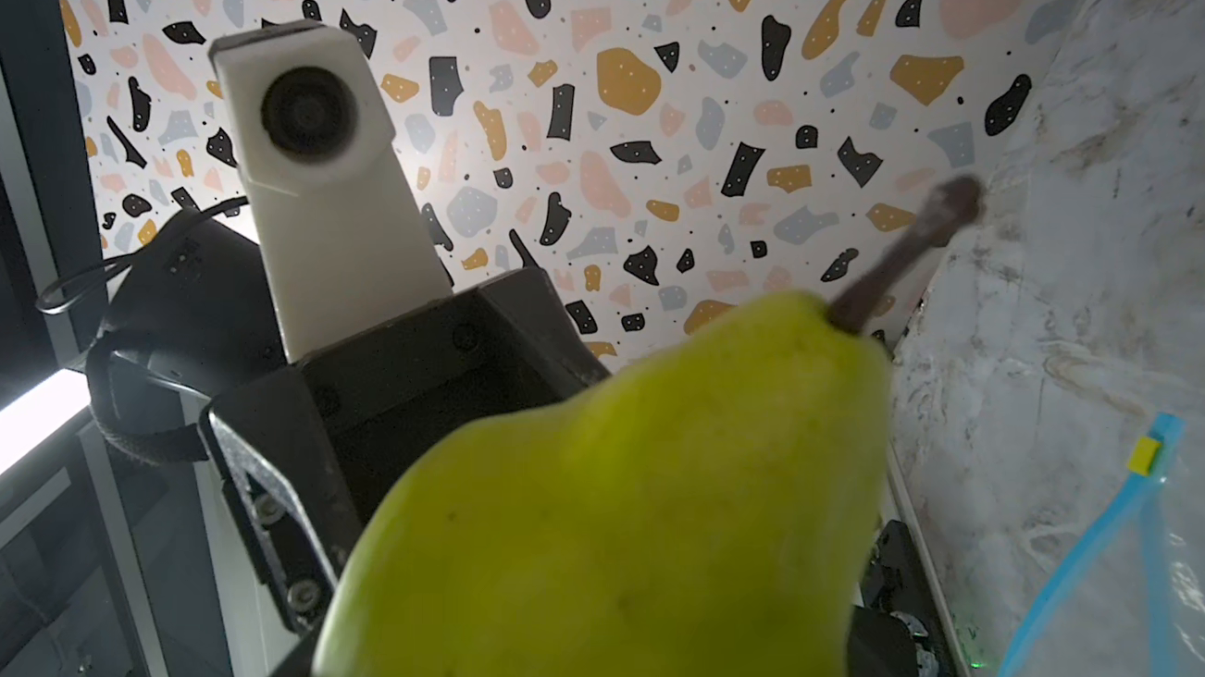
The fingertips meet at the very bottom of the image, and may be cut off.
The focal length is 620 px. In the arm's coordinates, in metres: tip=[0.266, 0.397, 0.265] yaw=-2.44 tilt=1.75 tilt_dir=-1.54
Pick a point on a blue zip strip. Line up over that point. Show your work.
Blue zip strip: at (1146, 553)
Going straight down, the gripper lands: right of the picture
Gap right in the picture ≈ 0.058 m, ignoring height (the point only appears left of the landing spot because of the viewpoint)
Gap up in the picture ≈ 0.192 m
Picture right, in the arm's axes = (cos(yaw), sin(yaw)) = (cos(-2.44), sin(-2.44)) = (-0.764, -0.645)
Picture up, in the arm's axes = (-sin(yaw), cos(yaw)) = (0.645, -0.764)
Move = gap right × picture right + gap up × picture up = 0.058 × (-0.764, -0.645) + 0.192 × (0.645, -0.764) = (0.080, -0.184) m
Target = tip + move = (0.266, 0.397) + (0.080, -0.184) = (0.346, 0.213) m
Length of the move = √(0.080² + (-0.184)²) = 0.201 m
Lined up before the move (within 0.02 m)? 0.201 ≥ 0.02, so no
